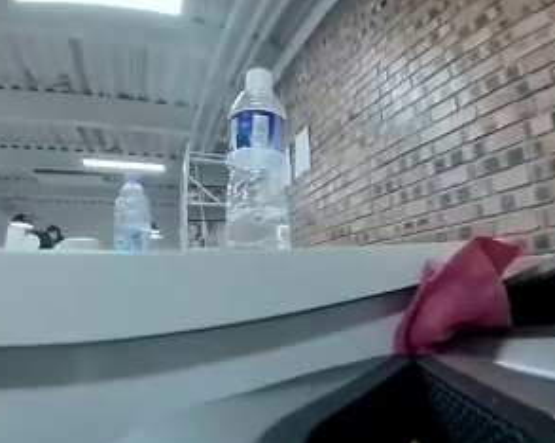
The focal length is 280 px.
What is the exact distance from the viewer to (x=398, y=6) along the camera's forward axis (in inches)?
41.04

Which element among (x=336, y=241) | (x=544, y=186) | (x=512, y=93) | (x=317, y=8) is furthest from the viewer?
(x=317, y=8)

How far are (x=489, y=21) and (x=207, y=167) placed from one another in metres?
2.932

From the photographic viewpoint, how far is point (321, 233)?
161.2cm

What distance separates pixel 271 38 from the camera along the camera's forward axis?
243.8 cm

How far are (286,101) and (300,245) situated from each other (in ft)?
3.827

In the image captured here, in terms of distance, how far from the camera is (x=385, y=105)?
1.106 m

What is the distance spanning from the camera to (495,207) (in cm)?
62.8

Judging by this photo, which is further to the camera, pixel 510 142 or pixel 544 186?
pixel 510 142

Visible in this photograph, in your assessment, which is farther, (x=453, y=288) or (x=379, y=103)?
(x=379, y=103)

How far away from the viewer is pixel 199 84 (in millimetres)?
3301

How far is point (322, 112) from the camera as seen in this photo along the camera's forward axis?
164.9 cm

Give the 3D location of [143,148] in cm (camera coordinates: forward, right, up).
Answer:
(413.1, -189.1, 96.6)

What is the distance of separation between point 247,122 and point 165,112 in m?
3.908

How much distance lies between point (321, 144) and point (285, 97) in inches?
35.19

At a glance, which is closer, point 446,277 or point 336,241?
point 446,277

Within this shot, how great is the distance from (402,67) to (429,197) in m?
0.583

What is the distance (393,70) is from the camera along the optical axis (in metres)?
1.067

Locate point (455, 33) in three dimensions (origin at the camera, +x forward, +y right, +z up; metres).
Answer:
(0.755, 0.557, 0.685)

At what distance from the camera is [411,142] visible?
3.136 feet

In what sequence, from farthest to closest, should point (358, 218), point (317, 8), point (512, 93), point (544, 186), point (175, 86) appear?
point (175, 86), point (317, 8), point (358, 218), point (512, 93), point (544, 186)

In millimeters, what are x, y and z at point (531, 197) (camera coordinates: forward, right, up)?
(523, 623, 64)

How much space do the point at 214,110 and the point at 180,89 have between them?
47.8 centimetres
